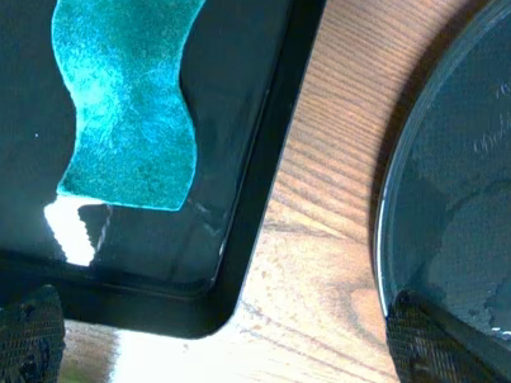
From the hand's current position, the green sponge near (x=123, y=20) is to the left.
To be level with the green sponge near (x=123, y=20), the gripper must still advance 141 mm.
